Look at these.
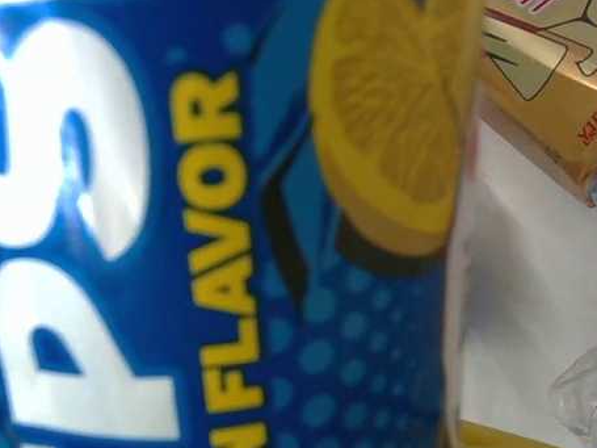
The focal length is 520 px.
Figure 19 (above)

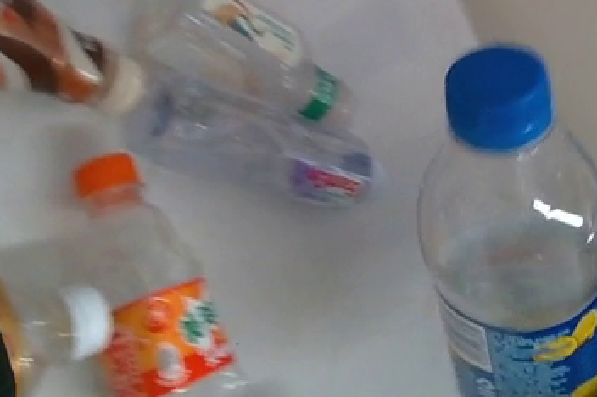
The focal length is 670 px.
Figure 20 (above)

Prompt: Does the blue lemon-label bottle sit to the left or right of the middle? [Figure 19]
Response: left

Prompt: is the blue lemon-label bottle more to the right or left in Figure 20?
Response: right

